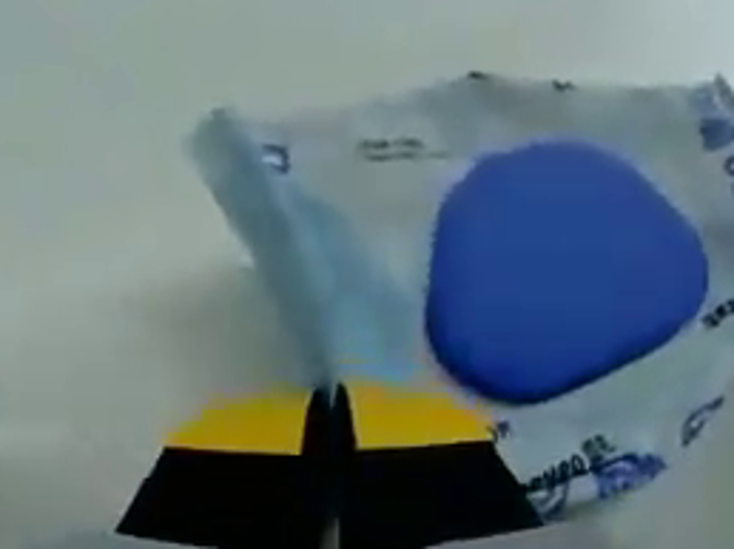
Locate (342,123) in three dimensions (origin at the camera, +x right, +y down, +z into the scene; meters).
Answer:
(-0.006, -0.039, 0.155)

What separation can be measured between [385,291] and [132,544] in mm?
88

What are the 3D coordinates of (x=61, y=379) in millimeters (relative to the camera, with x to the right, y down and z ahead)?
(-87, 35, 160)

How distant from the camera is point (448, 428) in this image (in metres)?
0.100

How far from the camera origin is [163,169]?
20.3 centimetres

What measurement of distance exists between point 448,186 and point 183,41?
0.143 m

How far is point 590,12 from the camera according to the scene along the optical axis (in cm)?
35.1

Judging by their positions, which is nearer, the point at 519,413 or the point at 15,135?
the point at 519,413

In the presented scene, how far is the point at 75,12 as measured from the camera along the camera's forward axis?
221 mm

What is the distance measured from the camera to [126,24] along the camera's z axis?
0.227 m

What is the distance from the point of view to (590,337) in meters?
0.156

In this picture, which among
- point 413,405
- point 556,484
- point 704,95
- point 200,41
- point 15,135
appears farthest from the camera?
point 200,41

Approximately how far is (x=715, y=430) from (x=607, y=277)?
122 mm

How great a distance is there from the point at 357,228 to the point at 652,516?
6.37 inches

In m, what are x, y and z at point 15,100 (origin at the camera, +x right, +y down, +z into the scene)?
(-0.133, -0.060, 0.193)

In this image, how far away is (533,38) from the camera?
0.313m

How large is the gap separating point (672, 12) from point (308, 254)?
16.39 inches

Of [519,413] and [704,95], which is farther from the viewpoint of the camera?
[704,95]

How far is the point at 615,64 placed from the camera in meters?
0.330

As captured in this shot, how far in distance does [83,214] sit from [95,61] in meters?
0.073

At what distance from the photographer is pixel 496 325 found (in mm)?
149

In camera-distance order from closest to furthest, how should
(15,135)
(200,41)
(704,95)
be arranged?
(15,135) → (704,95) → (200,41)

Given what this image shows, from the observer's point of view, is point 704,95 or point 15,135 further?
point 704,95
